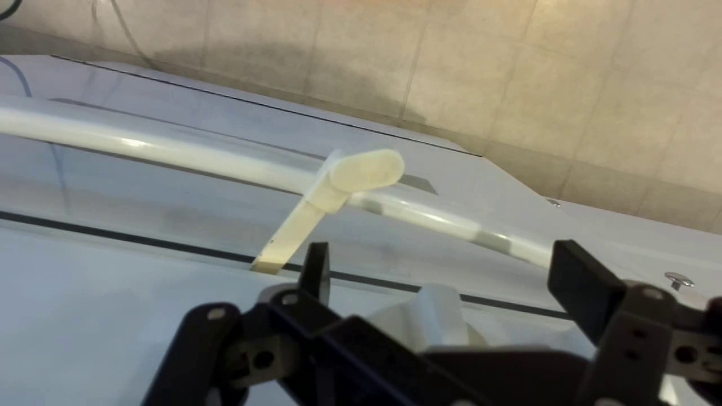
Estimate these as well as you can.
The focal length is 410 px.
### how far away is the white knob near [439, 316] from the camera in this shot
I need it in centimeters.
around 14.6 centimeters

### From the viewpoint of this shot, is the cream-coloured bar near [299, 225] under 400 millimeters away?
yes

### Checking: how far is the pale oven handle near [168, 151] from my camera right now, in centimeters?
around 19.8 centimeters

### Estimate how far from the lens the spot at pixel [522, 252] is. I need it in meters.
around 0.232 meters

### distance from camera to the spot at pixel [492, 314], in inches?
around 7.9 inches

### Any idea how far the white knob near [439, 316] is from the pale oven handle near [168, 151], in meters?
around 0.146 meters

